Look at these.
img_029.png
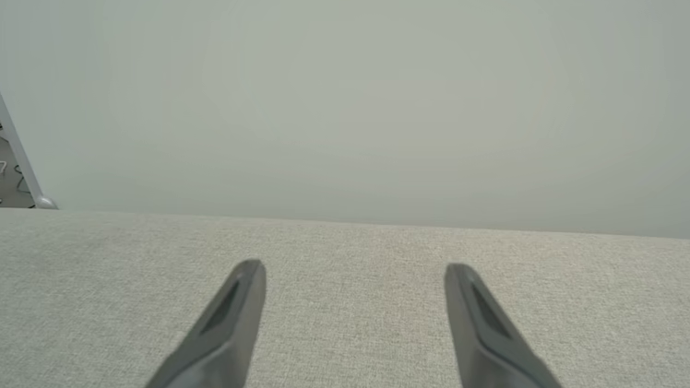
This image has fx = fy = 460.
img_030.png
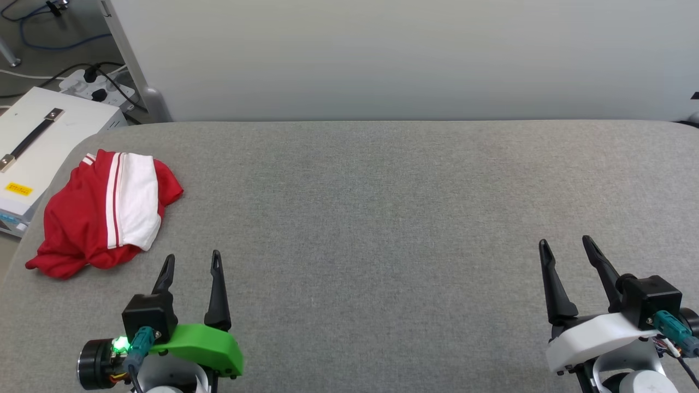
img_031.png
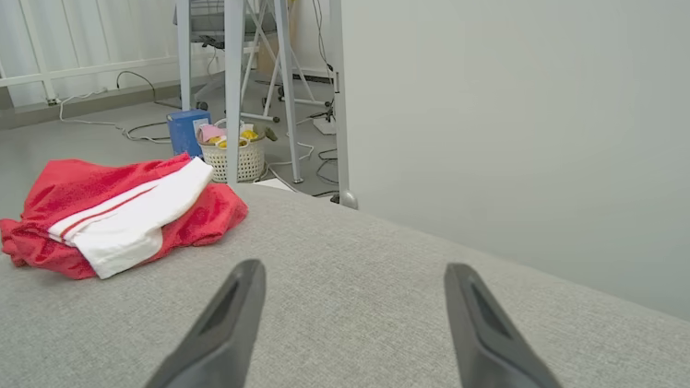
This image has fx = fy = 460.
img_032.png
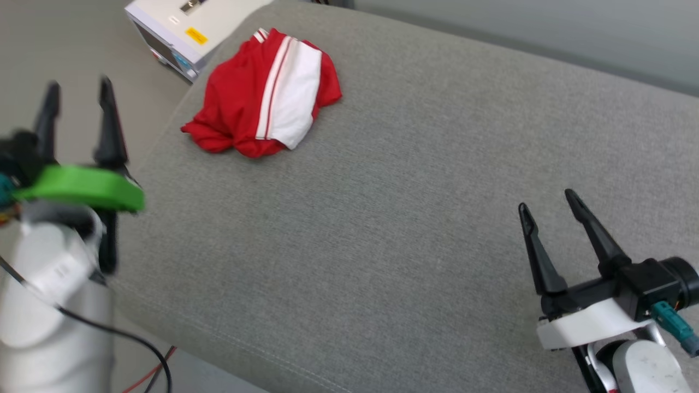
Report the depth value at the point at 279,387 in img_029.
I'd estimate 269 mm.
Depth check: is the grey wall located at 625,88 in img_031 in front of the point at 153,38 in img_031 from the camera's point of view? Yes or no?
Yes.
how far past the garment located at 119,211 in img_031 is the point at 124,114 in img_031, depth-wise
It's 2274 mm deeper.
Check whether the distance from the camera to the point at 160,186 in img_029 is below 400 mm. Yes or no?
No.
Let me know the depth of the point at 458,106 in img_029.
Somewhere near 593 mm.
